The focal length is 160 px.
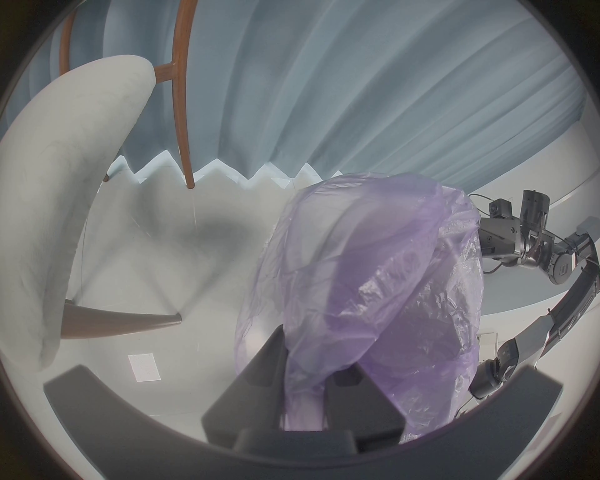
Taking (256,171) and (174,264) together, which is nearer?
(174,264)

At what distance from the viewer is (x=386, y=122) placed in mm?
435

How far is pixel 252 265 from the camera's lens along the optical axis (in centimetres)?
50.1

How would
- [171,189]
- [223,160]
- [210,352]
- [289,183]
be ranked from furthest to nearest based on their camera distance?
[289,183] > [223,160] > [171,189] > [210,352]

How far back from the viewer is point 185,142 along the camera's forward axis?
0.31m

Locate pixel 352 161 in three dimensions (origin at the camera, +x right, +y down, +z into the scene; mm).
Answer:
(271, -408, 760)

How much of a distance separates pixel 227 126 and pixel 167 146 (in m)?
0.25

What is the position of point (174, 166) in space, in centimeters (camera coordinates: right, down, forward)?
(-46.2, -27.1, 46.7)

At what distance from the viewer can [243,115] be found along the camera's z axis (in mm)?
362

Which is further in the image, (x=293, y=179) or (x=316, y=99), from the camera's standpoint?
(x=293, y=179)

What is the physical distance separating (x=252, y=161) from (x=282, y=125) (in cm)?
16.0

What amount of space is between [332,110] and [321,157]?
291mm

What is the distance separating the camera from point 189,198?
46.6cm

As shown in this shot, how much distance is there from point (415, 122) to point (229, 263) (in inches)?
35.10

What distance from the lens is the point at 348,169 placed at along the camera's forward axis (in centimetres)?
80.3

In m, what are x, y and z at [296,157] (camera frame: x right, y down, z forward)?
(-0.012, -0.306, 0.559)

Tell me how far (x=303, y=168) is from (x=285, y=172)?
163 mm

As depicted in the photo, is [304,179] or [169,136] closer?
[169,136]

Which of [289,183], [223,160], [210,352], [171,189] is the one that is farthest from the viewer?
[289,183]

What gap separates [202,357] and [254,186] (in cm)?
60.2

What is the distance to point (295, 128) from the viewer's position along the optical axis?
1.552ft

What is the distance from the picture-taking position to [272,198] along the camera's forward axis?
0.62m

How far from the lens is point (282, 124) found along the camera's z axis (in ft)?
1.52
